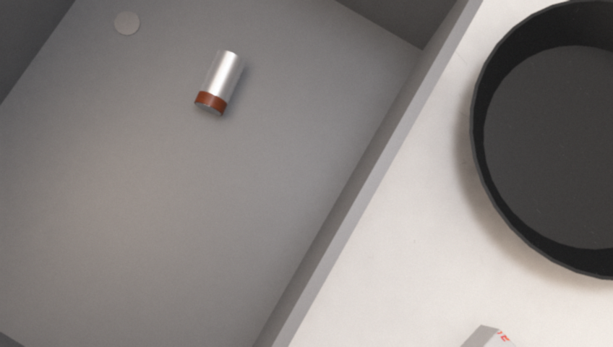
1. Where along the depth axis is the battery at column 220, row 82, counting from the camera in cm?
About 49.3 centimetres
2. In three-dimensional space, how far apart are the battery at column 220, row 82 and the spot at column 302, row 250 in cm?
About 15.6 centimetres
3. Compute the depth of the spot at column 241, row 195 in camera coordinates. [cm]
About 50.4 centimetres
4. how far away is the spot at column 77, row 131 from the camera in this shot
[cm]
About 50.4 centimetres
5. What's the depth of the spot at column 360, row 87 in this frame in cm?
About 52.7 centimetres
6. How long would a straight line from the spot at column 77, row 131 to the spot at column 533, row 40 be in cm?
About 40.4 centimetres
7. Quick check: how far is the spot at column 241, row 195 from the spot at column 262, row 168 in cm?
About 2.9 centimetres
